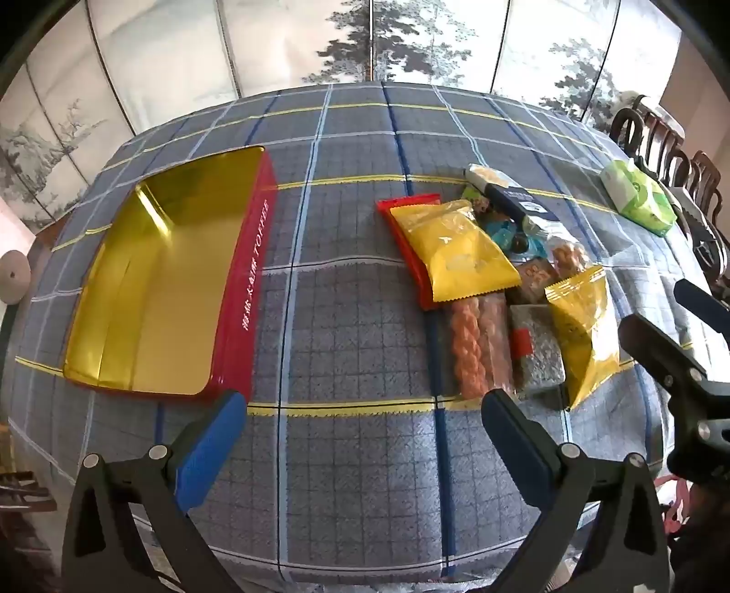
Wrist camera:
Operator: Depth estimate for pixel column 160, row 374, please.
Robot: 18.0 centimeters.
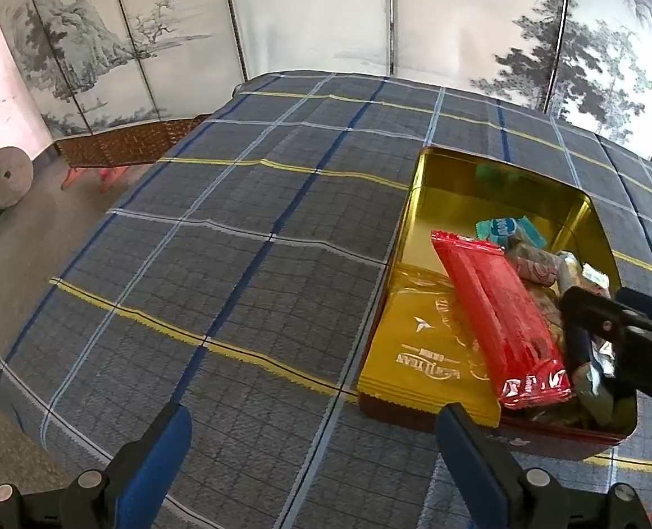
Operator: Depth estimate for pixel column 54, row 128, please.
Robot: 145.1 centimeters.
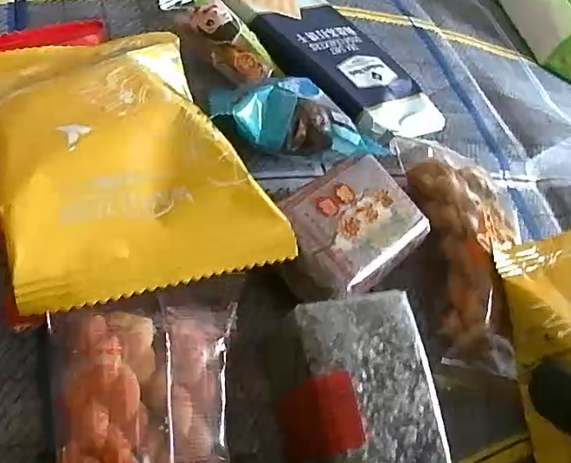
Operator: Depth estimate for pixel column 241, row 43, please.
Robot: 19.2 centimeters.
